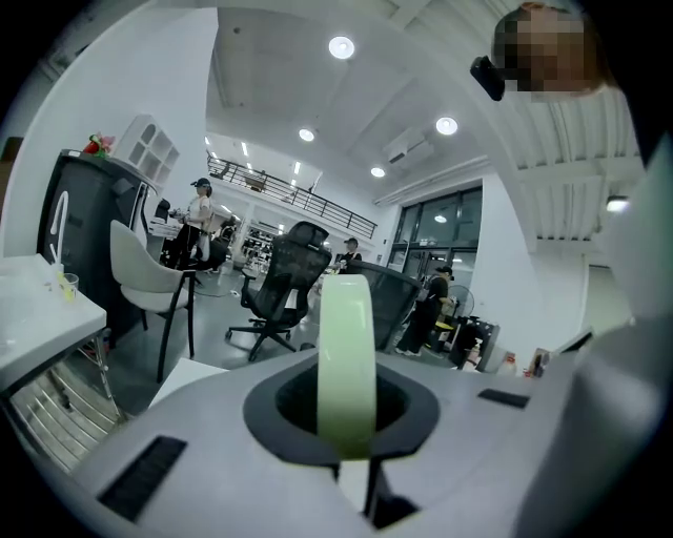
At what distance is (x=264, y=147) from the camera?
4.97 meters

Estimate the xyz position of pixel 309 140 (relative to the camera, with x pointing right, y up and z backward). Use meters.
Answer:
(-0.867, 4.529, -4.595)

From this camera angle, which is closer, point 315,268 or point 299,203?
point 315,268

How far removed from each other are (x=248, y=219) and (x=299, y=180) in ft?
9.28

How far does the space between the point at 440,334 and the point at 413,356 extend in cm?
84.5

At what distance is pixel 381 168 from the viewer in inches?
216.82

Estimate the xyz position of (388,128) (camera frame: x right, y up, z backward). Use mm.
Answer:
(1706, 4477, -3892)

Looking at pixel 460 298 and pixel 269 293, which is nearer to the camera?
pixel 269 293

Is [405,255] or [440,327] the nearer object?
[440,327]

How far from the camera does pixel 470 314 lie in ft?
8.72

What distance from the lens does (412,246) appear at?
5.30m

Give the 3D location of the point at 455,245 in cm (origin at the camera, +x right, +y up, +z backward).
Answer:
(335.9, 68.0, -375.2)

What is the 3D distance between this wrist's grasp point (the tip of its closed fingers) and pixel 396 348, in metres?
2.70

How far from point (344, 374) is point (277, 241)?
1.07 meters

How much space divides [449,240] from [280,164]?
22.551ft

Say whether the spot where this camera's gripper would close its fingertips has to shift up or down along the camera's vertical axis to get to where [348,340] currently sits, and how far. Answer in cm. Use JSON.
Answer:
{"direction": "up", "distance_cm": 2.2}

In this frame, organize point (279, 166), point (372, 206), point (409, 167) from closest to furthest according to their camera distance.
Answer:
point (409, 167) < point (279, 166) < point (372, 206)

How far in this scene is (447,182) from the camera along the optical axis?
4012mm

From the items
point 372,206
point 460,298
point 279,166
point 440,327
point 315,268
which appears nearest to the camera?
point 315,268

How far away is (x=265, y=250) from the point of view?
5831 mm

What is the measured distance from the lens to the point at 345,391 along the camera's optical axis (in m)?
0.07

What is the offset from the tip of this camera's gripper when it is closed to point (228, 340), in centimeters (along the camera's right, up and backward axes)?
(-94.6, -58.0, -107.7)

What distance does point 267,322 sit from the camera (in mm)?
1166

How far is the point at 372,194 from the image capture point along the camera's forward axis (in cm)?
703.4

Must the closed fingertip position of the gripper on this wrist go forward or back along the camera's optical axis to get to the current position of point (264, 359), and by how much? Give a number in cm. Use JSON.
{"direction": "forward", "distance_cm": 103.2}

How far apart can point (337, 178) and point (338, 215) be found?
1.85 metres

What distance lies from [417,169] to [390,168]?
107.5cm
